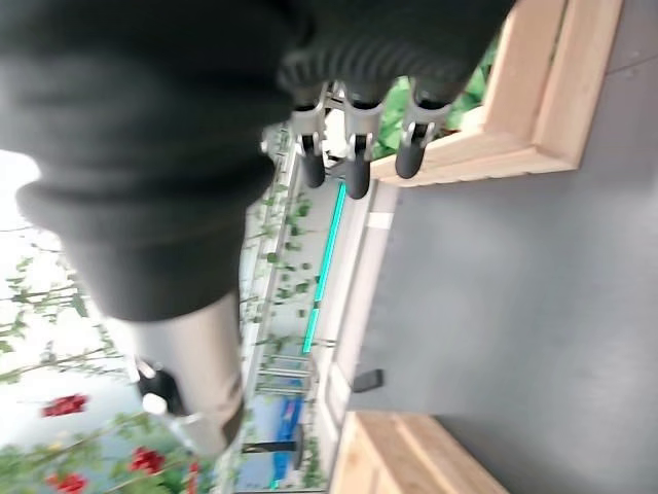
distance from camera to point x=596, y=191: 30.0cm
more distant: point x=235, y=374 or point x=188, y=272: point x=235, y=374
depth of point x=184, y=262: 6.5cm
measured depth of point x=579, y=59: 29.8cm
